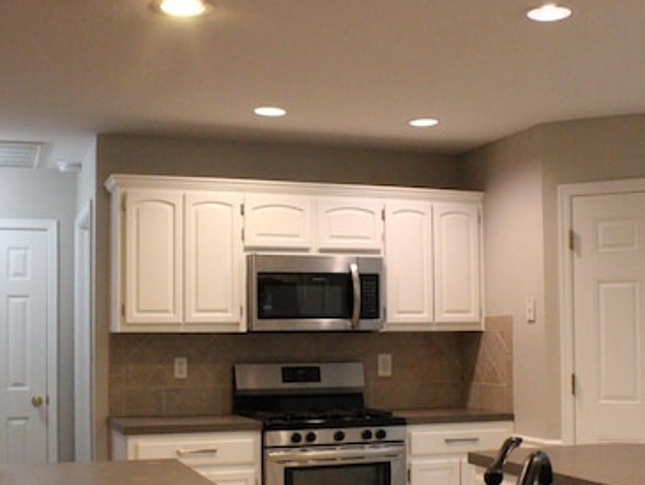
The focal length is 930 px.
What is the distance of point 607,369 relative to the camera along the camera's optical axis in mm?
4633

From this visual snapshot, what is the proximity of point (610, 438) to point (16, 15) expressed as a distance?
132 inches

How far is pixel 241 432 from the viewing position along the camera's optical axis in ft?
15.1

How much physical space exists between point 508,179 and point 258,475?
83.4 inches

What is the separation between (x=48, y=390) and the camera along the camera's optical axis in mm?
6106

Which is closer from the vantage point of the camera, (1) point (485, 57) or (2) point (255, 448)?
(1) point (485, 57)

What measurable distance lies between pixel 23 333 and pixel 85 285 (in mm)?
681

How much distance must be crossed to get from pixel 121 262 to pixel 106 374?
2.07 ft

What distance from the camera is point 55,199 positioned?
20.5 ft

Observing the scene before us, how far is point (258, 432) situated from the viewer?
463 cm

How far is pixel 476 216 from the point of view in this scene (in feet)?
17.8

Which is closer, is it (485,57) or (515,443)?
(515,443)

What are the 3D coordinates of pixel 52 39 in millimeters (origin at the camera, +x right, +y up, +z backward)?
(-984, 735, -3401)

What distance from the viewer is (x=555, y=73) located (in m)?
3.92

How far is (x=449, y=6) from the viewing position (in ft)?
10.2

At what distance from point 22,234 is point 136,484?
3899 mm

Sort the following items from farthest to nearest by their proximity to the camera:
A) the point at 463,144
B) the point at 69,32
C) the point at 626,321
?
the point at 463,144 → the point at 626,321 → the point at 69,32

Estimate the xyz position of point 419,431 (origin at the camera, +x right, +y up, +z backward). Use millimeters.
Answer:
(516, -999, -4892)

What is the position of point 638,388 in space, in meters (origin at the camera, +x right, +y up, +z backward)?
(1.56, -0.72, -4.57)

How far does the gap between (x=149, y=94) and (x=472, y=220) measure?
83.4 inches

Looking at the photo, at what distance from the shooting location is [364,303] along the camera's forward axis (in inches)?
200

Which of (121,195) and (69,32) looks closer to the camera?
(69,32)

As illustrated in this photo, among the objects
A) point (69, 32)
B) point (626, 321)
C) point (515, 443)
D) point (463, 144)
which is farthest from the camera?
point (463, 144)
